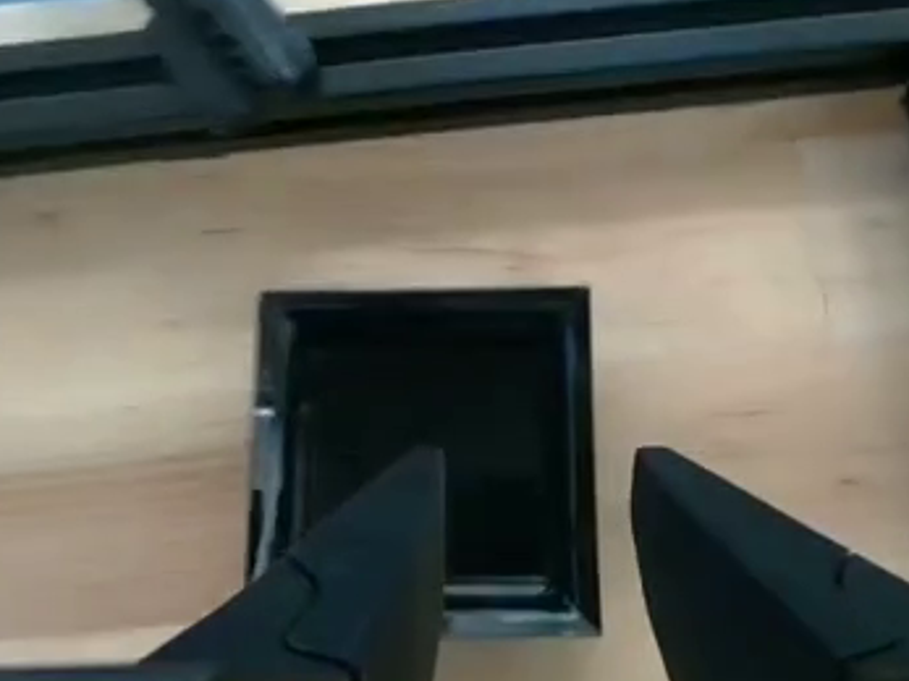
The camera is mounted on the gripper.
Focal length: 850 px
Determine how far the end effector tips are from the square black mini plate at [430, 428].
[A] 84 mm
[B] 57 mm

B

